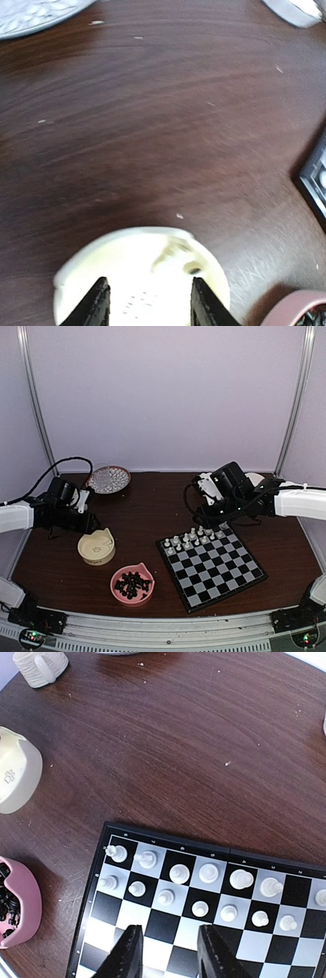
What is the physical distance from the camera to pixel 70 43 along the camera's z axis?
8.50 inches

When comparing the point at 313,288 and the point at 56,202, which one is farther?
the point at 313,288

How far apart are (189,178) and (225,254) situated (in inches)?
3.12

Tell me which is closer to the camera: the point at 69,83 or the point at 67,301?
the point at 67,301

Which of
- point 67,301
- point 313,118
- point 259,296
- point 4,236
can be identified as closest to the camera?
point 67,301

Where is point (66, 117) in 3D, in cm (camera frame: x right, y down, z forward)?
(-8.9, -4.3, 19.5)

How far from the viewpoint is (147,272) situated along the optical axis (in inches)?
6.57

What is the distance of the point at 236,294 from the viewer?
18.9 centimetres

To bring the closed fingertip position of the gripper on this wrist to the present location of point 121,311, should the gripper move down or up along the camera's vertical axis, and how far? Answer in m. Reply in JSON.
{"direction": "down", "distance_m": 0.063}

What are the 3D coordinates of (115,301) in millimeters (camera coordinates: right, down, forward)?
(-37, 109, 155)

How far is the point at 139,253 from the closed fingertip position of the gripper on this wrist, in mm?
69

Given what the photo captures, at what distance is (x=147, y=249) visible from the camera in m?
0.16

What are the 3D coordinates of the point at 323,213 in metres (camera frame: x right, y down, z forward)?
(0.190, 0.057, 0.220)

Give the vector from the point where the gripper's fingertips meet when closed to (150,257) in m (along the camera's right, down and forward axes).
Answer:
(-0.004, 0.016, 0.071)

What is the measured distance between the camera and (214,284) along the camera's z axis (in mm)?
157

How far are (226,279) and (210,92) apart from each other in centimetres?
19.2

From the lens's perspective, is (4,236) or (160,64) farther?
(160,64)

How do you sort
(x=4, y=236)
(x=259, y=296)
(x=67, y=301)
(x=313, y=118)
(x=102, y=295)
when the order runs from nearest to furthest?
(x=102, y=295)
(x=67, y=301)
(x=4, y=236)
(x=259, y=296)
(x=313, y=118)

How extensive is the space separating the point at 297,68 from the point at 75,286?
15.49 inches

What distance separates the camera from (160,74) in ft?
0.75

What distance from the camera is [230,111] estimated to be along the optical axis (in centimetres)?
23.9

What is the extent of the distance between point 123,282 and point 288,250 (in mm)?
179

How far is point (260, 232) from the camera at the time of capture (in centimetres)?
21.1

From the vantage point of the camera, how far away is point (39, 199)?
6.72 inches

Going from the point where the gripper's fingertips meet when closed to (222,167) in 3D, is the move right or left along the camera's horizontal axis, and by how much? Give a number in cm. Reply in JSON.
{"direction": "right", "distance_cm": 6.3}

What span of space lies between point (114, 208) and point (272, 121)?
0.20 m

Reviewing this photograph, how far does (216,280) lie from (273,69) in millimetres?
277
